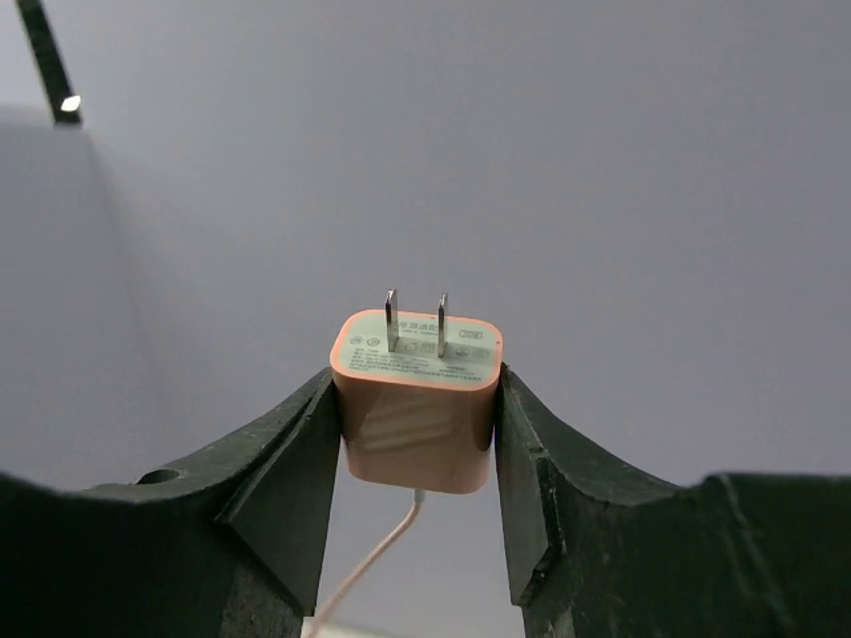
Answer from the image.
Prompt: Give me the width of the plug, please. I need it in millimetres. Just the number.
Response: 38

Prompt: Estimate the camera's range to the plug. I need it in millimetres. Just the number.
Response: 123

